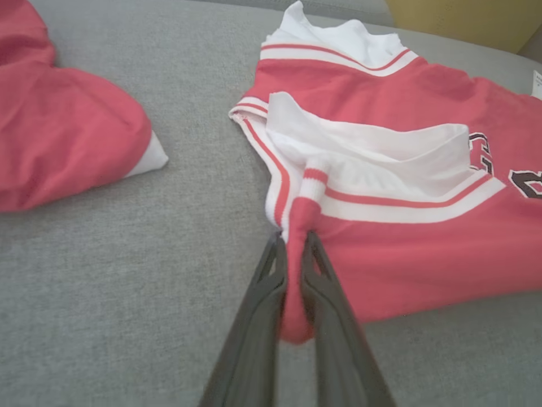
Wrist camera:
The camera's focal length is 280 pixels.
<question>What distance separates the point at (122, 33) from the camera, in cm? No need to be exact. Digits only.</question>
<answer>24</answer>
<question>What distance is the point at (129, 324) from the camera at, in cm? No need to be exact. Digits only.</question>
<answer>12</answer>
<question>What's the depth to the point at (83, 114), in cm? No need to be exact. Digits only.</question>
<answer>16</answer>
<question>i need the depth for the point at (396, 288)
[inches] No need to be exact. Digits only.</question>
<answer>5</answer>
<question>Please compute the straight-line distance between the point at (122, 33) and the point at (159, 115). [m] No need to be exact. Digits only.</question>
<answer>0.11</answer>
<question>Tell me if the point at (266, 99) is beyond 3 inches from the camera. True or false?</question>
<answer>True</answer>
